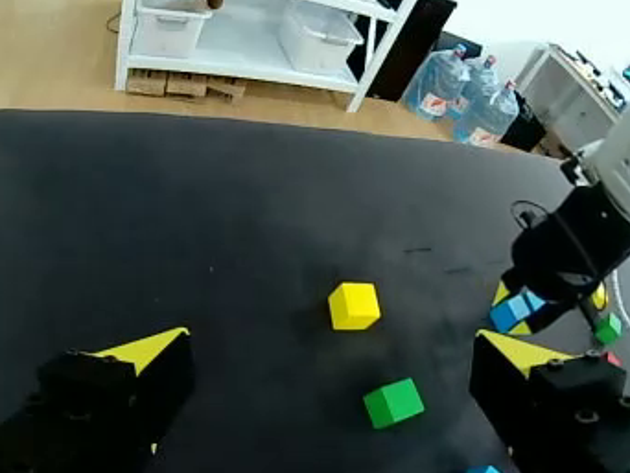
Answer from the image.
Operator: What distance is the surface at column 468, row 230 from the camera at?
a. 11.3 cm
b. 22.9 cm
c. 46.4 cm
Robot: c
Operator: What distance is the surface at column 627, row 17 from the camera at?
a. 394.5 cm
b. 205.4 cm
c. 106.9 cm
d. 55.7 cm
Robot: b
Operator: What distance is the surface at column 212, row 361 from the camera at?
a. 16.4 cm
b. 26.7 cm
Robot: b
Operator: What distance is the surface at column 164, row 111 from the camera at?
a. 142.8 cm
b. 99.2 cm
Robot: a
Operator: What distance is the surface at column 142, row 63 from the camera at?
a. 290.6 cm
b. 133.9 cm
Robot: b
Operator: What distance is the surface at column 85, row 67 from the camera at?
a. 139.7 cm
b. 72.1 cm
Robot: a
